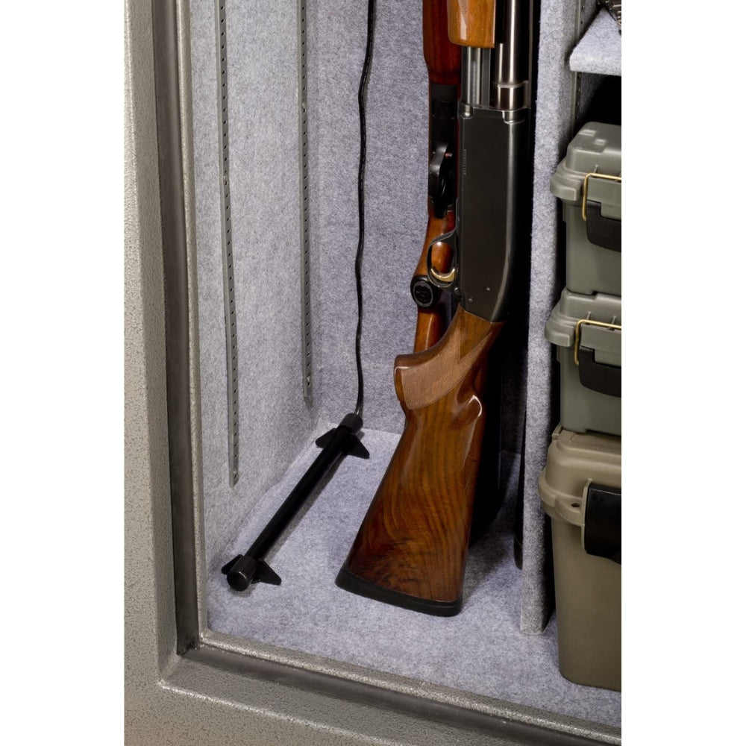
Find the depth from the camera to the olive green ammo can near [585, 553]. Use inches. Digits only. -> 66.7
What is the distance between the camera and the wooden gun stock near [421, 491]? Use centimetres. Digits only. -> 182.1
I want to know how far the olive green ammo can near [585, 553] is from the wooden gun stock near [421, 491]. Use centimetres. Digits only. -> 20.2
